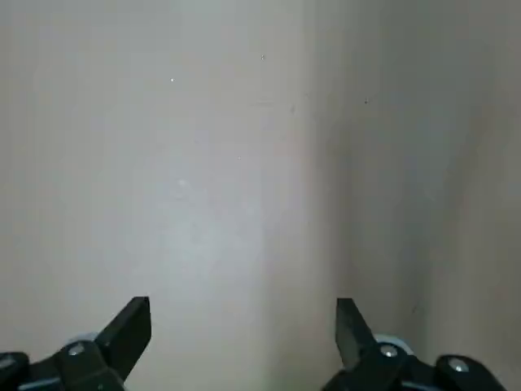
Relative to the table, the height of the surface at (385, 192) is 0 millimeters.
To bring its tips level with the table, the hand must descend 416 millimeters.
